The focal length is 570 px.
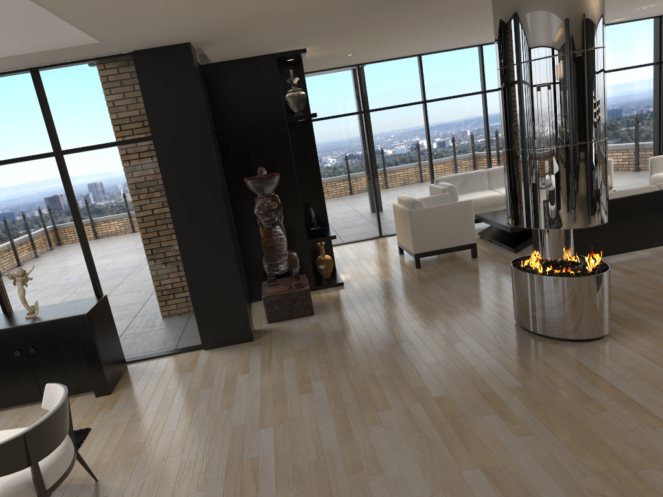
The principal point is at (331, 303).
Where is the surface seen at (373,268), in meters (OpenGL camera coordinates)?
(0.56, 0.47, -7.67)

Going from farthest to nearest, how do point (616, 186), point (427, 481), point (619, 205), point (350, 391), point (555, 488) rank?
point (616, 186)
point (619, 205)
point (350, 391)
point (427, 481)
point (555, 488)

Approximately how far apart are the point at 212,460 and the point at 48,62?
3.54 meters

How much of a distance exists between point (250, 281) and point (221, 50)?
2592mm

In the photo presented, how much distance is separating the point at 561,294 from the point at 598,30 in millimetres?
1815

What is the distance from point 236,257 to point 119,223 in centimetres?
111

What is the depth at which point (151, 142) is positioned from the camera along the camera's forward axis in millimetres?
5112

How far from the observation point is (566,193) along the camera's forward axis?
4057 millimetres

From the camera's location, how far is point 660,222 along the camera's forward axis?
5.81 m

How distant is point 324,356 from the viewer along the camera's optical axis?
4.95 meters

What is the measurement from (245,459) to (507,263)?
14.6ft

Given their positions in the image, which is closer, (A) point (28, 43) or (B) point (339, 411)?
(B) point (339, 411)

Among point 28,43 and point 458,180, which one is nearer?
point 28,43

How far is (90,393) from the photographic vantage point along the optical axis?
4984 mm

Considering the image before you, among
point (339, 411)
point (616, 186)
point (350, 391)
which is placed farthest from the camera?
point (616, 186)

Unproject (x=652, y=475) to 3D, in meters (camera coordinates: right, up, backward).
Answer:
(1.57, -0.84, -2.79)

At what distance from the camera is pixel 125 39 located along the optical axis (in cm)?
431

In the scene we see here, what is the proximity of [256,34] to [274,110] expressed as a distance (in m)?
1.43

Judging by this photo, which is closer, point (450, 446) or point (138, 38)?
point (450, 446)

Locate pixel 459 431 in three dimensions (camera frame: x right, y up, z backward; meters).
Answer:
(0.77, -0.78, -3.45)

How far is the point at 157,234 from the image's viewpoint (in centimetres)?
533

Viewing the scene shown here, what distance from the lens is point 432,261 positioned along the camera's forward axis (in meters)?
7.48

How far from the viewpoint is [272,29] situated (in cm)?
489
